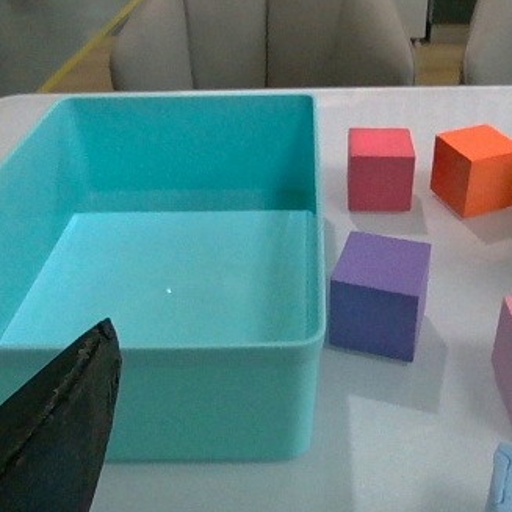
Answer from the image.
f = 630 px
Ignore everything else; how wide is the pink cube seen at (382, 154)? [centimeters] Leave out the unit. 5.9
